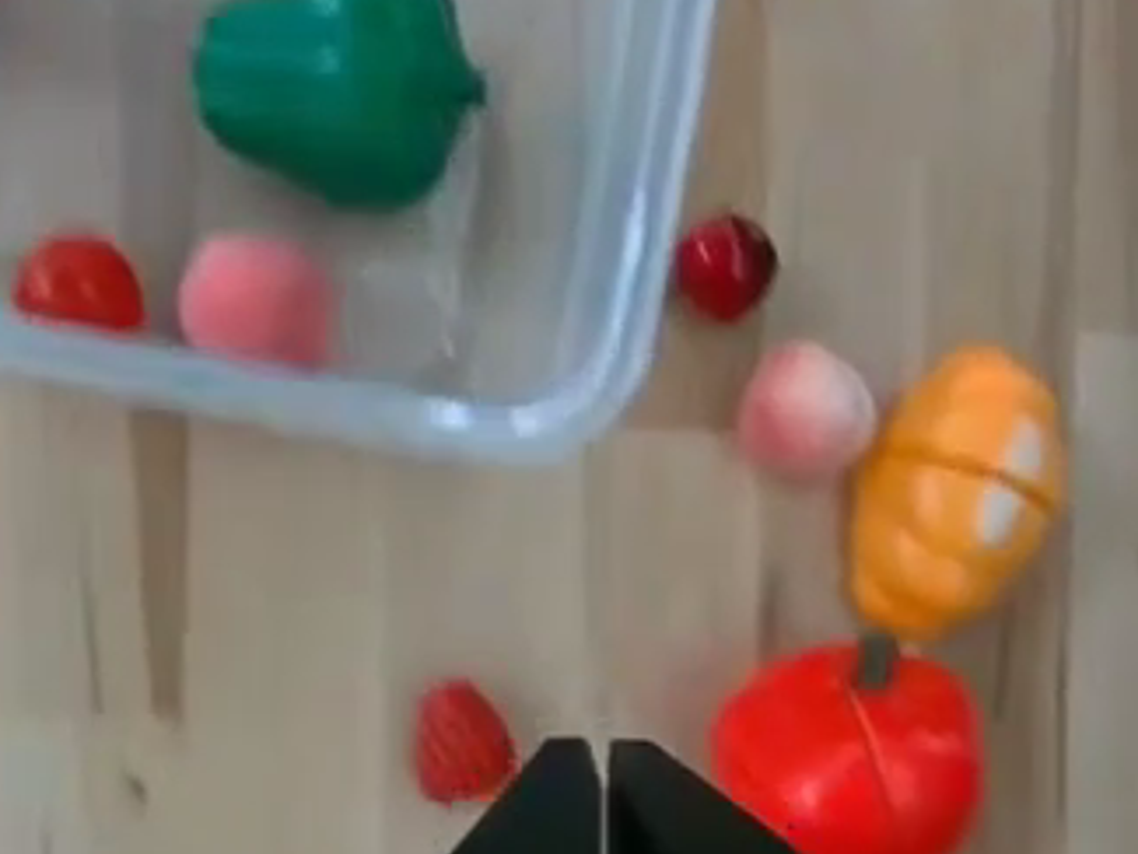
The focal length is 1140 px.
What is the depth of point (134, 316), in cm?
23.0
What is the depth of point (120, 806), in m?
0.249
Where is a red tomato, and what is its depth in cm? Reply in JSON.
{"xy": [845, 761], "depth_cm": 23.2}
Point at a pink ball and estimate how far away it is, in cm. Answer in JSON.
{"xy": [253, 281], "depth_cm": 22.4}
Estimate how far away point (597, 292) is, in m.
0.184
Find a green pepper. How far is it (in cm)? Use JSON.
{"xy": [341, 85], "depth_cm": 21.5}
